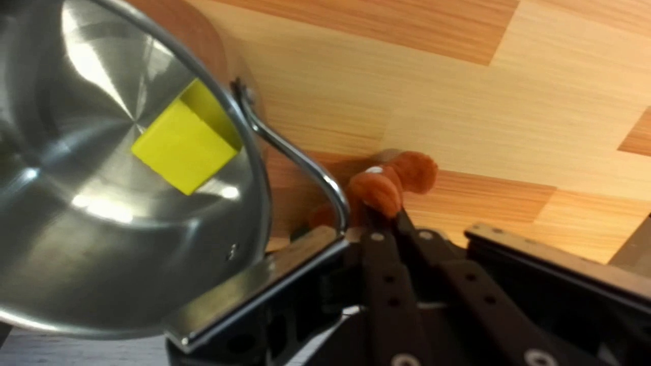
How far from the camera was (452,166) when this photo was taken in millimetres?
212

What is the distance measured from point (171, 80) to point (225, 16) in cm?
3.6

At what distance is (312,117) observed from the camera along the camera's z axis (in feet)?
0.603

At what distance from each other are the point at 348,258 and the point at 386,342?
52 mm

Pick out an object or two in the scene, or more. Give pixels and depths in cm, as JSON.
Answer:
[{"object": "brown doll", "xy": [378, 193], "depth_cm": 15.4}, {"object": "yellow block", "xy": [185, 147], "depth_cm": 15.8}]

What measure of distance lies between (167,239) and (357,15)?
0.140 m

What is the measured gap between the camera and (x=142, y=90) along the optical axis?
16.1 cm

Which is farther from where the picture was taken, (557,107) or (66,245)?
(557,107)

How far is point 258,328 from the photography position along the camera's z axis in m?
0.088

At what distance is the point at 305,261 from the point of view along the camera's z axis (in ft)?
0.365

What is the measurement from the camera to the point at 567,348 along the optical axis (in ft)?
0.259

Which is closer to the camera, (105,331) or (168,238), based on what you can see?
(105,331)

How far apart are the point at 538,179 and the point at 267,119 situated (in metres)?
0.166

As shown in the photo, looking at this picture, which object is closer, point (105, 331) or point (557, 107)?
point (105, 331)

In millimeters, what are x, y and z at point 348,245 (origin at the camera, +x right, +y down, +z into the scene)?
(8, 22, 130)

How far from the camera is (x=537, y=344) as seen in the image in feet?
0.236

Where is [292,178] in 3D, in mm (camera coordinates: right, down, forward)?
(-18, -3, 201)

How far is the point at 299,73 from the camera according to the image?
0.171 metres
